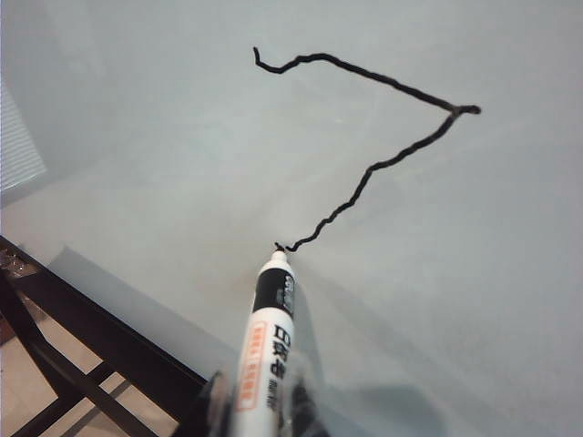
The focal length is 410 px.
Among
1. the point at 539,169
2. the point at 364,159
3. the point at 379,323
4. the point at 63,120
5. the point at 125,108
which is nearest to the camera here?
the point at 539,169

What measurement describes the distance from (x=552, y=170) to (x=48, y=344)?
1.105m

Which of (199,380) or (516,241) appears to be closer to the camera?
(516,241)

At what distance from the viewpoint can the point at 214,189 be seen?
0.196 meters

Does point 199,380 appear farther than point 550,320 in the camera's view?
Yes

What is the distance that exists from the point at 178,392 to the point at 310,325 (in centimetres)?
20.5

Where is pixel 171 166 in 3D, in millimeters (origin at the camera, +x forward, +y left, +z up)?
(210, 63, 26)

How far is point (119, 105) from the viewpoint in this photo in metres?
0.211

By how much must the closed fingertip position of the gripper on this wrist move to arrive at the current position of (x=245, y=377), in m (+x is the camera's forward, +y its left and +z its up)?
(-0.002, 0.003, 0.001)

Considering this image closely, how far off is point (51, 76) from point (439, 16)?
228mm

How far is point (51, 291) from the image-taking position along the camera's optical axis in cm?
47.3

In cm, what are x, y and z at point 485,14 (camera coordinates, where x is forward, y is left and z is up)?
(9.5, -4.3, 4.6)

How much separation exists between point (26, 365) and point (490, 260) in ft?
4.916

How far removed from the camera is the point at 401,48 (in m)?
0.110

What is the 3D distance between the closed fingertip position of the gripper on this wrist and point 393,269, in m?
0.074

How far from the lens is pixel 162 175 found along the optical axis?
0.220m

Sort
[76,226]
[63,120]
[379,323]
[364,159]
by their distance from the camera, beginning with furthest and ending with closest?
[76,226]
[63,120]
[379,323]
[364,159]

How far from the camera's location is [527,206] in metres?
0.111

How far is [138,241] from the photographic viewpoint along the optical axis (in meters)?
0.287

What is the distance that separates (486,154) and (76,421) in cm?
123.9

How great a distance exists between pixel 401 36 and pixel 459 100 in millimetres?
23

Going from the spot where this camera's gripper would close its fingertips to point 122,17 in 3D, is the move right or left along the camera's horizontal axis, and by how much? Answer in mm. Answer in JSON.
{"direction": "left", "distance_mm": 64}

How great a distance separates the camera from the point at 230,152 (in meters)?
0.175

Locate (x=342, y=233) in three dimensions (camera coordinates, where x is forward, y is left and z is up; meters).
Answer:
(0.158, -0.018, -0.006)

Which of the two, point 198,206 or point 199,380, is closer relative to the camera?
point 198,206

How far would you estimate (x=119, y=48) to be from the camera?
0.187 metres

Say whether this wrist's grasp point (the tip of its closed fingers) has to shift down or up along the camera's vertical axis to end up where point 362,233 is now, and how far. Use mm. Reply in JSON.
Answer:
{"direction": "up", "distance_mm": 31}
